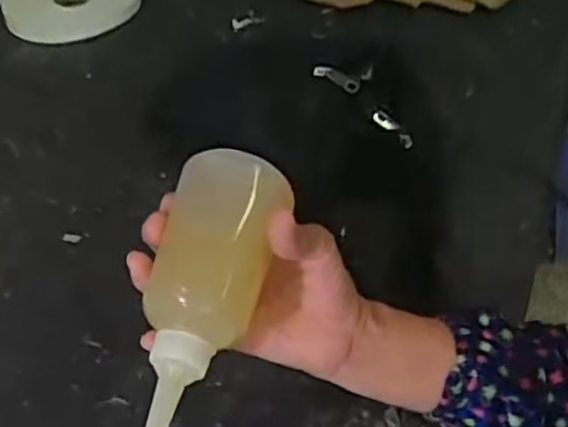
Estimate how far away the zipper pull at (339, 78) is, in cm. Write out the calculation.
Edge pixels: (314, 67), (359, 89)
Physical size ≈ 4.2 cm
Size in the image = √((359 - 314)² + (89 - 67)²) = 50 px
Focal length ≈ 700 px
Distance from the camera = focal length · physical size / size in the image = 700 · 4.2 / 50 = 58.8 cm
